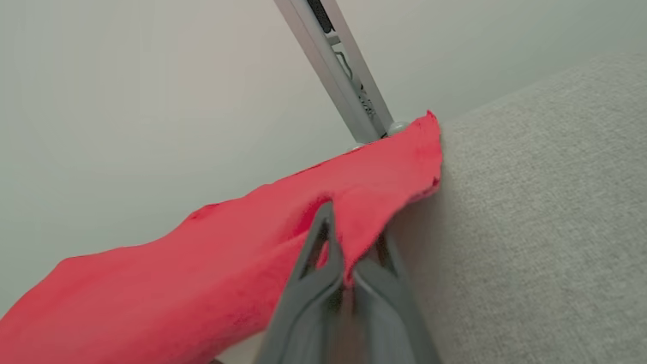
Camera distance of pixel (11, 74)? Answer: Roughly 600 mm.
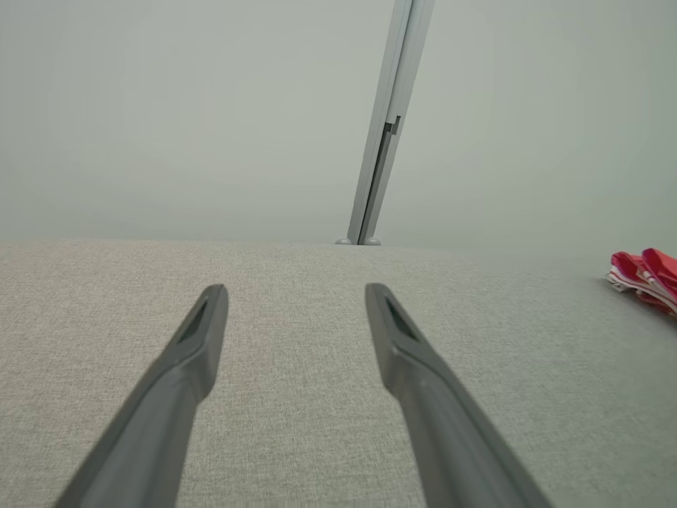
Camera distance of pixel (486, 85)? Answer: Roughly 671 mm.
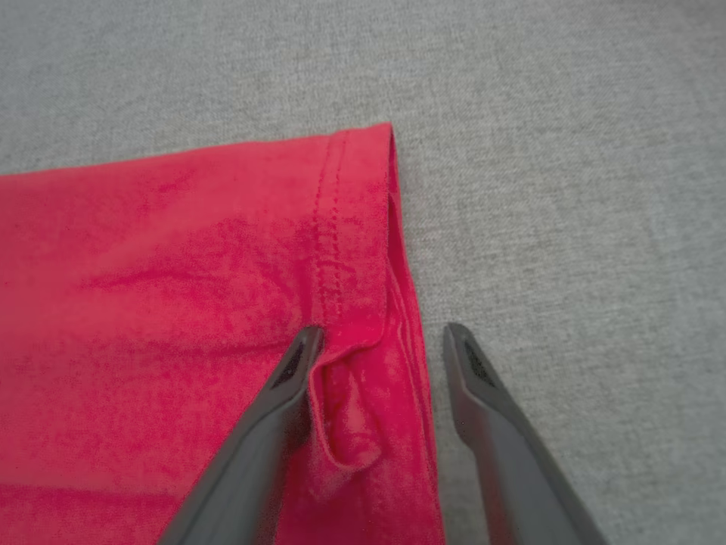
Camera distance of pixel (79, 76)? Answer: Roughly 154 mm.
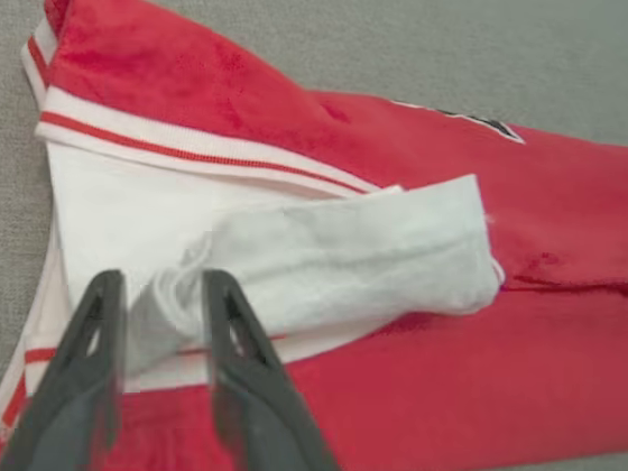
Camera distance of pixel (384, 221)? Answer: Roughly 163 mm.
